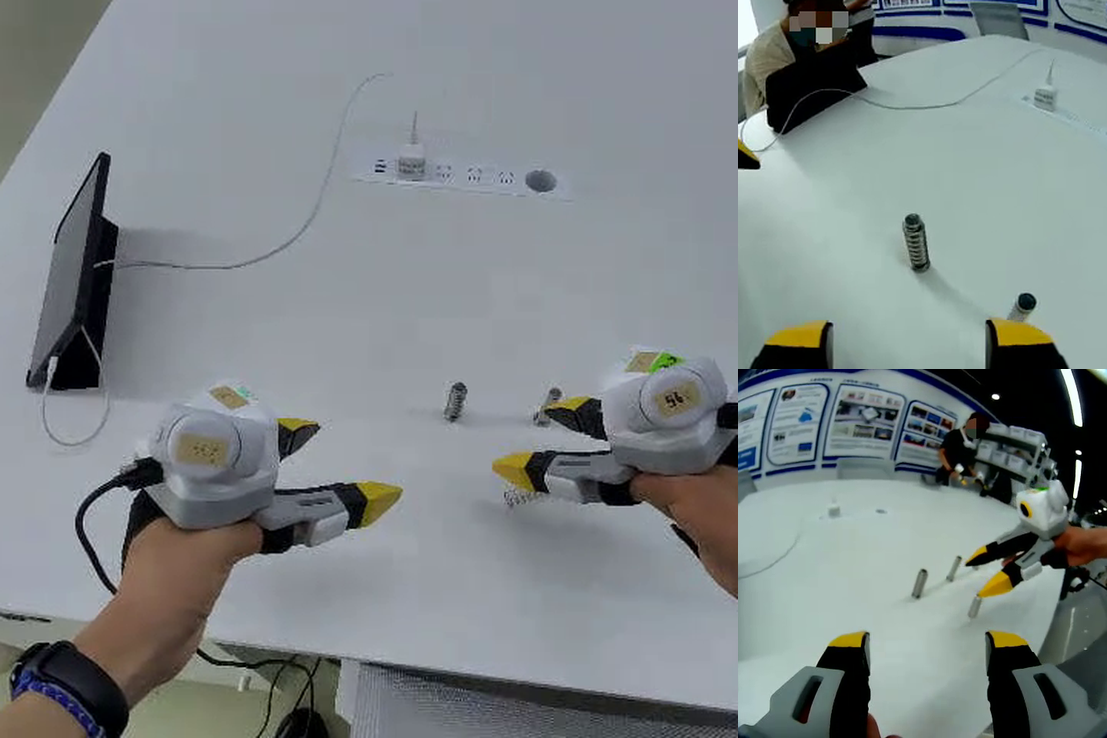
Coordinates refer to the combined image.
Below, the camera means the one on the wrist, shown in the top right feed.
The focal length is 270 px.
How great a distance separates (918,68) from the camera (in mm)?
624

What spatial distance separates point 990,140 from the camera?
34.4 cm

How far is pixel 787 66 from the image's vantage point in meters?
0.372

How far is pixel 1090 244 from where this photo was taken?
0.206m

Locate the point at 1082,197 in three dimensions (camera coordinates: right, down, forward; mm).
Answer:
(175, 12, 250)

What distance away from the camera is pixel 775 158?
0.371 m

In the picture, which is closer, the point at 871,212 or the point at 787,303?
the point at 787,303

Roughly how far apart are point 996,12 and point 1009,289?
1.585 m

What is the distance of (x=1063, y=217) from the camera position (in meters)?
0.234

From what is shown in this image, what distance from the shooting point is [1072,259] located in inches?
7.80

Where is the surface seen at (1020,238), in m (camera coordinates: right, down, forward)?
(0.089, 0.048, 0.222)

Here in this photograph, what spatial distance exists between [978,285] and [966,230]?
0.185ft

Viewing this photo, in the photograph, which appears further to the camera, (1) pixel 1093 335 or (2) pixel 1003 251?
(2) pixel 1003 251

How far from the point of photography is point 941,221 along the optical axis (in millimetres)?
246

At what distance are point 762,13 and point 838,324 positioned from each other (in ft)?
15.086

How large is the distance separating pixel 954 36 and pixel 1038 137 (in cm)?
264.0

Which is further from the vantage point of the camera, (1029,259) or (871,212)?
(871,212)
